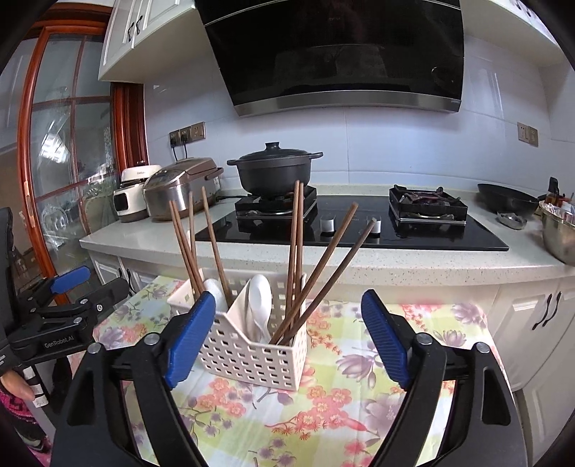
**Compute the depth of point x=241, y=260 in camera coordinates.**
About 423 mm from the camera.

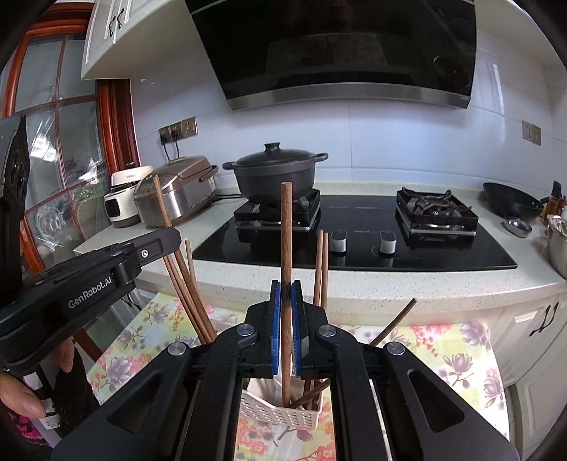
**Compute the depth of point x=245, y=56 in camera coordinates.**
About 527 mm from the camera.

